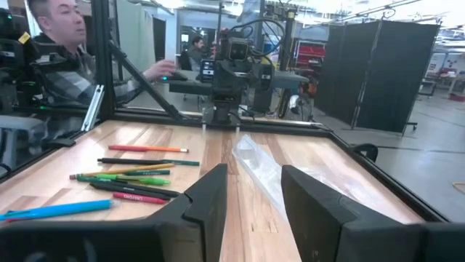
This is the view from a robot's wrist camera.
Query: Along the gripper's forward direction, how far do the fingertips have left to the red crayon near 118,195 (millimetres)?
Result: Approximately 227 mm.
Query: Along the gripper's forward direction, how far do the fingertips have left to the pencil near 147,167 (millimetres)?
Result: Approximately 329 mm.
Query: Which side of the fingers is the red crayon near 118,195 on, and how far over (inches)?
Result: About 7.8 in left.
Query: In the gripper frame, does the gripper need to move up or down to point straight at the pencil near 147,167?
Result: Shift down.
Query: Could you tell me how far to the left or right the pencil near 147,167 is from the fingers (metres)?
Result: For the pencil near 147,167: 0.185 m left.
